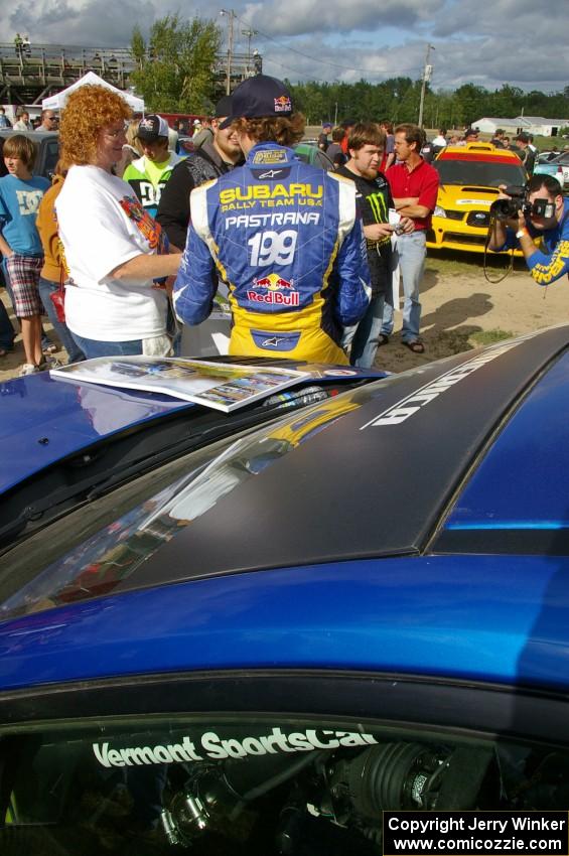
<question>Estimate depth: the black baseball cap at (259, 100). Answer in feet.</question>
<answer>9.5 ft</answer>
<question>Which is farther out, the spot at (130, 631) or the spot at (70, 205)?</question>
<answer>The spot at (70, 205)</answer>
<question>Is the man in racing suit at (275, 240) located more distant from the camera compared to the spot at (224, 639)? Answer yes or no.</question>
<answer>Yes</answer>
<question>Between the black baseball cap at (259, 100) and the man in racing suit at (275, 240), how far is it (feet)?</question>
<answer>1.4 ft</answer>
